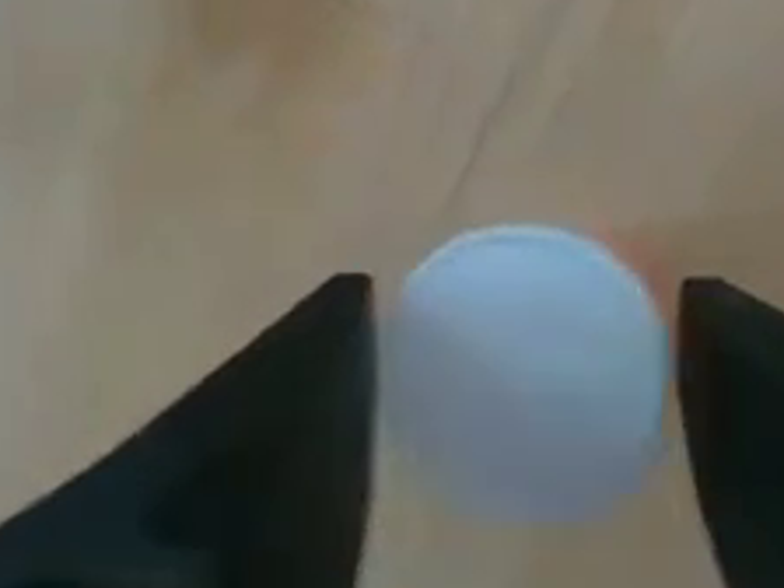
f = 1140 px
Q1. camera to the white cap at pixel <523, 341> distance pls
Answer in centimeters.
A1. It's about 9.9 centimeters away.

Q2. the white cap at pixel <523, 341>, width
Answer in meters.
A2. Somewhere near 0.025 meters.

